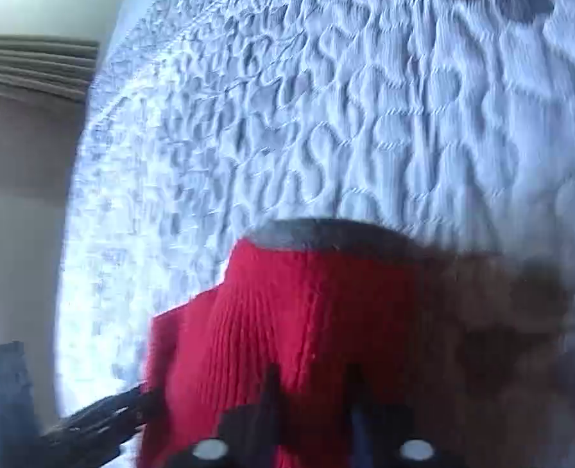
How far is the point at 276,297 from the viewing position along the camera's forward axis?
0.391 feet

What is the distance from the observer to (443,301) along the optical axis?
12.8cm

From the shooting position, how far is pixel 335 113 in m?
0.19

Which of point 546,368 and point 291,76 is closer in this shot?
point 546,368

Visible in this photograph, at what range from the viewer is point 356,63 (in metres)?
0.18

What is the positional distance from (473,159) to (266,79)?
0.16 metres

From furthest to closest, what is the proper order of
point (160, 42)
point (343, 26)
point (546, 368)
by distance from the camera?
1. point (160, 42)
2. point (343, 26)
3. point (546, 368)

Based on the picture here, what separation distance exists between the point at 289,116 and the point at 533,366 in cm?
17.8

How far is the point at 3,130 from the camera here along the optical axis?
107.0 centimetres

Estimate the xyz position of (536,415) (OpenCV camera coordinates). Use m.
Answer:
(0.076, 0.054, 0.094)

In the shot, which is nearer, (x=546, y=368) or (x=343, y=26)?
(x=546, y=368)

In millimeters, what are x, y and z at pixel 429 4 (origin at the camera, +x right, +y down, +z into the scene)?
(61, -105, 148)

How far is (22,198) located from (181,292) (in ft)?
3.96

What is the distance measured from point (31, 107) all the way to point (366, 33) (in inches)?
52.74

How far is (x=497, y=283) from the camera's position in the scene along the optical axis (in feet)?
0.37

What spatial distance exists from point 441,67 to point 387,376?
0.390 ft

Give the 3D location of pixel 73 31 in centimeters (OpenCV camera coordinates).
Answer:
(-78.4, -76.3, 115.8)

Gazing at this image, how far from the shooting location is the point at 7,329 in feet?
3.67

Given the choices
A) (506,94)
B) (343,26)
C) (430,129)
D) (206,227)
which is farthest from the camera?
(206,227)

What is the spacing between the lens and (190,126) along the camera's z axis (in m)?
0.32

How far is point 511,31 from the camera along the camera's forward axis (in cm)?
11.6

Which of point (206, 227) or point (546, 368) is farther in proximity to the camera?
point (206, 227)
